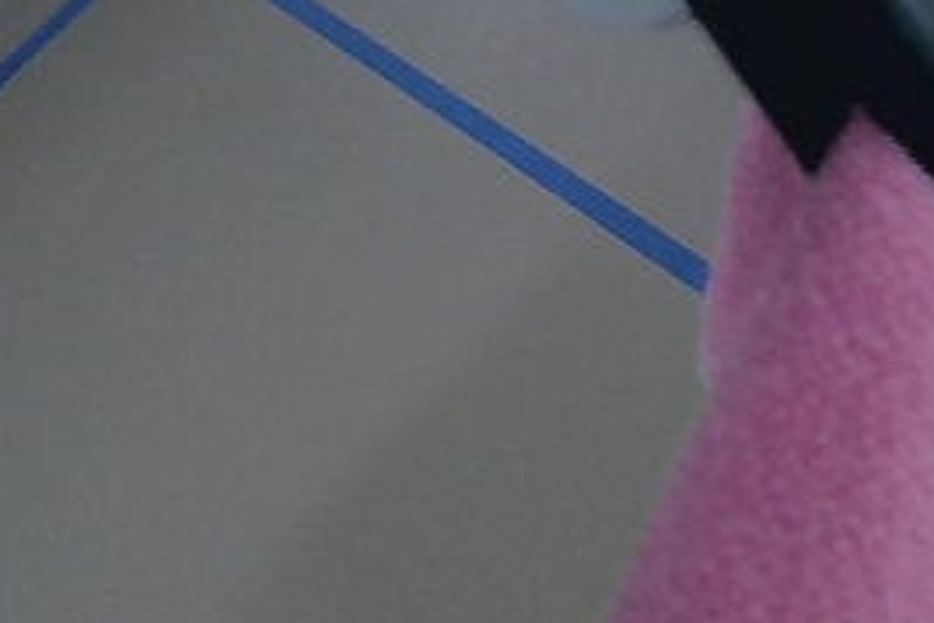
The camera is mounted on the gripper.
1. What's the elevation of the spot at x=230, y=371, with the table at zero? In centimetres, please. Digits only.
0.0
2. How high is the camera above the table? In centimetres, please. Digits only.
43.2
